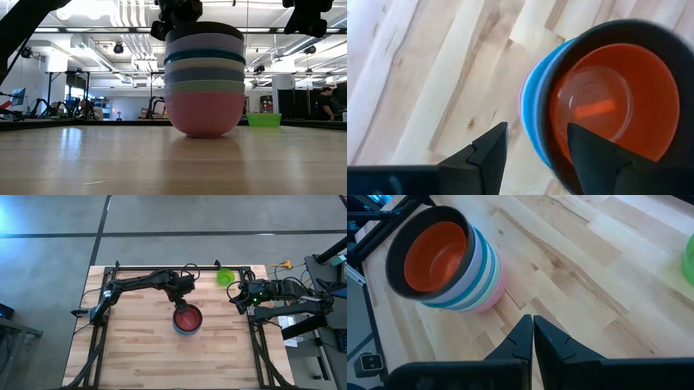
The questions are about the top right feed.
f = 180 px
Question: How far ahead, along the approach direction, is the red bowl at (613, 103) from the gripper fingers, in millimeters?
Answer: 81 mm.

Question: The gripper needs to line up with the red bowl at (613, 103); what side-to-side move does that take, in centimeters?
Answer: 8.9 cm right.

